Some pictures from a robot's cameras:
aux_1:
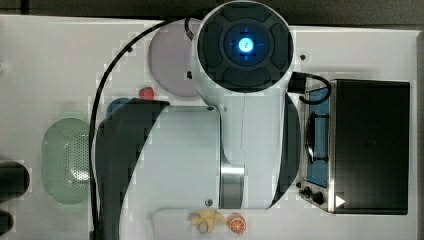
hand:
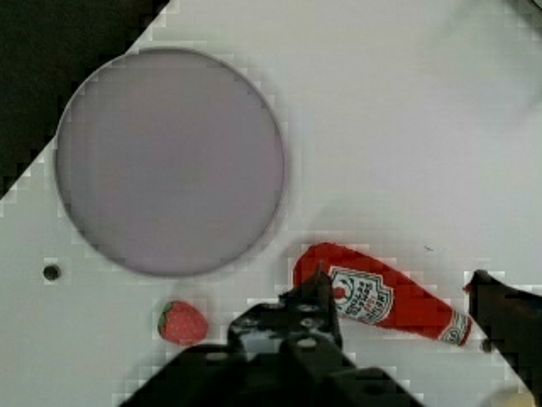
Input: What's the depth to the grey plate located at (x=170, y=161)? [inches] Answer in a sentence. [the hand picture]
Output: The camera depth at the grey plate located at (x=170, y=161) is 21.7 inches.
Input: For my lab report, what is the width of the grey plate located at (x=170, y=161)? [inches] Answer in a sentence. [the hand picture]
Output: The grey plate located at (x=170, y=161) is roughly 9.4 inches across.
